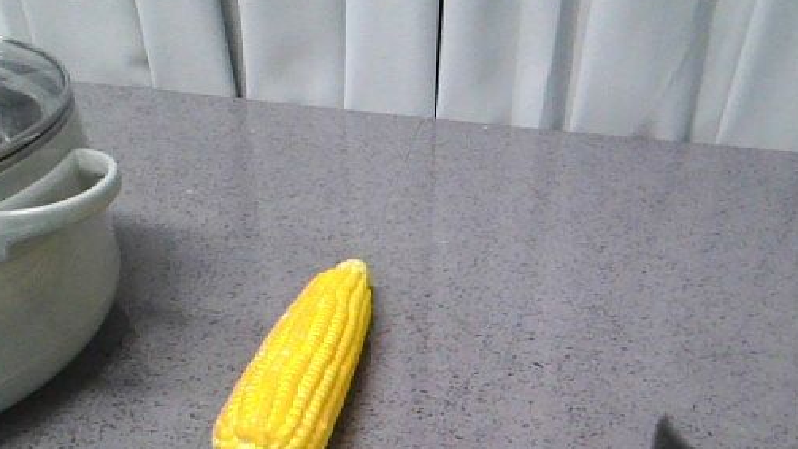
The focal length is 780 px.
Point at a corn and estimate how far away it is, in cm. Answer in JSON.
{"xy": [280, 414], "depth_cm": 34.9}
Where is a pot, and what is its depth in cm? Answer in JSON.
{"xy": [21, 240], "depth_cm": 34.3}
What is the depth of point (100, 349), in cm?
45.1
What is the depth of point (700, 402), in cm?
43.9
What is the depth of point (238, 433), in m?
0.347
